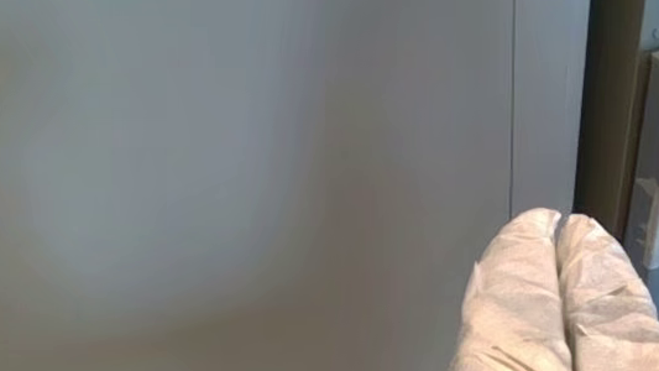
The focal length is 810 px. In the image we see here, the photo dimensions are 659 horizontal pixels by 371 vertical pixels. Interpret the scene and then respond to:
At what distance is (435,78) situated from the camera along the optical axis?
0.63m

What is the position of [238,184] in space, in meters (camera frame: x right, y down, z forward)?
(-0.066, 0.000, 0.621)

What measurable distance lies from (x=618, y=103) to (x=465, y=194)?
155mm

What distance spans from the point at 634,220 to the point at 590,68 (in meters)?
0.14

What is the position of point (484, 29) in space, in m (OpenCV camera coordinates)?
(0.115, -0.118, 0.615)

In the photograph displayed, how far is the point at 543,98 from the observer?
0.67 m

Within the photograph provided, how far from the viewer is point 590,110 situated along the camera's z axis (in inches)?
28.71

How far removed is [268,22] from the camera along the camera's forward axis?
559 millimetres

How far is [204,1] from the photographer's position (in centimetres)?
53.7

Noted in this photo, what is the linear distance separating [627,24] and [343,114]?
245 mm

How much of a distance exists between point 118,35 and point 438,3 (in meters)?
0.21

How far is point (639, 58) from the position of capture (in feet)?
2.14

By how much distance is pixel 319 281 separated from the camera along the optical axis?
706 millimetres

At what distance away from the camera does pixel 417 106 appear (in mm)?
636

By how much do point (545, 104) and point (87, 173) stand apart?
14.08 inches

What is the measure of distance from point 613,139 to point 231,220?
34.0 cm

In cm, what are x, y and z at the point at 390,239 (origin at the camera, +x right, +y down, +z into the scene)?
(5.1, 4.5, 70.4)

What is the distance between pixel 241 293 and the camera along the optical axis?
2.242 ft
